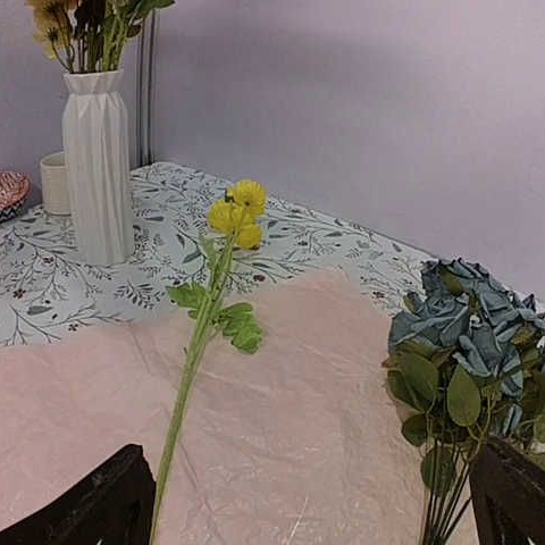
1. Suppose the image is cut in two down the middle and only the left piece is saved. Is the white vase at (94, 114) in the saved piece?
yes
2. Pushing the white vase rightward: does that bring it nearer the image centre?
yes
